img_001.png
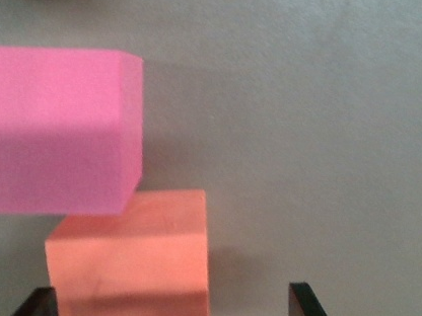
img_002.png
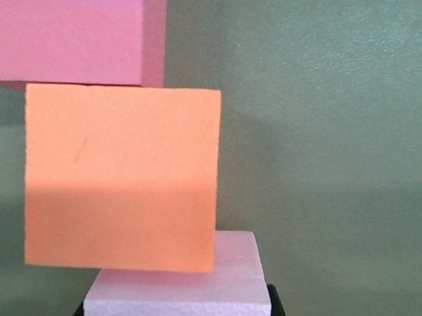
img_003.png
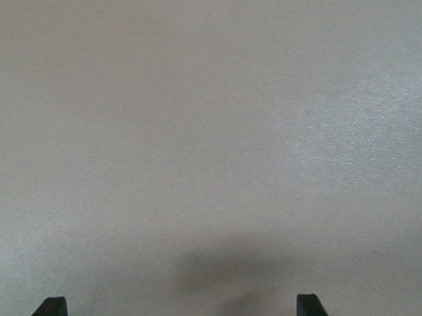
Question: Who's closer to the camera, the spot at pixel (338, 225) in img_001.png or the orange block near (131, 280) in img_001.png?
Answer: It's the orange block near (131, 280) in img_001.png.

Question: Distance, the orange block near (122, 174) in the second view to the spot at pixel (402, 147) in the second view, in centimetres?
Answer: The distance is about 13.3cm.

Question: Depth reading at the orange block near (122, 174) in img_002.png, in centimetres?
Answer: Approximately 12.5cm.

